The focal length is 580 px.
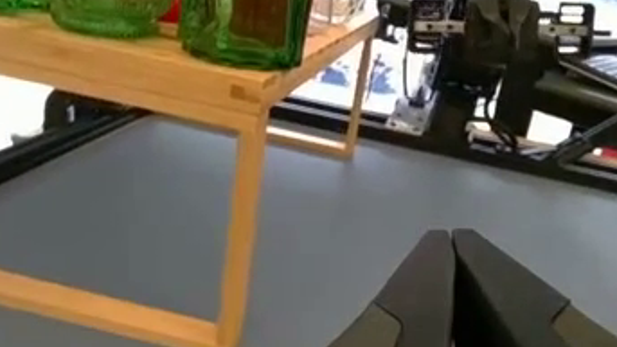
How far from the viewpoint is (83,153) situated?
1.916 feet

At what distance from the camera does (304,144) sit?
0.689 m

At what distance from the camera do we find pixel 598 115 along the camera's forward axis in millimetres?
966

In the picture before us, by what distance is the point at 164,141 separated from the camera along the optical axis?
64.3 cm

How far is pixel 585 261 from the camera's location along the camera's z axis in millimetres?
519

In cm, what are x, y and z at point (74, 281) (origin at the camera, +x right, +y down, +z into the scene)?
(-14.7, 6.9, 39.9)

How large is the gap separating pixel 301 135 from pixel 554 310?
63.7 cm

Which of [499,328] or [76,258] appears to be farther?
[76,258]

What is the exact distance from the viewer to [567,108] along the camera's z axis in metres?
1.003

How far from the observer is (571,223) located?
0.594m

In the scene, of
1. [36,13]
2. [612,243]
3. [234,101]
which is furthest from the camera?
[612,243]

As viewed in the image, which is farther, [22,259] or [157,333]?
[22,259]

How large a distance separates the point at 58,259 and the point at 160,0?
0.199 m

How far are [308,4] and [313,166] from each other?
0.332 m

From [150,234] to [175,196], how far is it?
0.069 m

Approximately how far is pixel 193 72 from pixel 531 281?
23.4 centimetres

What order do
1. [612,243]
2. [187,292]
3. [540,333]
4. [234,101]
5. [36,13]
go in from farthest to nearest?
[612,243]
[187,292]
[36,13]
[234,101]
[540,333]

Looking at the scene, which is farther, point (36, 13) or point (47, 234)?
point (47, 234)

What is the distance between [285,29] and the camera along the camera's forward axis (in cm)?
30.7

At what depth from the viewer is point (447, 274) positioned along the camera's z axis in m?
0.083

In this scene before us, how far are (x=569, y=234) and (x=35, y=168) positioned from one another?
50.7cm

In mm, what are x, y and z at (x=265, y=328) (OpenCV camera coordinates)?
(-26, 97, 378)

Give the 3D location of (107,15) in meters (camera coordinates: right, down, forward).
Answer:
(-0.101, -0.081, 0.311)
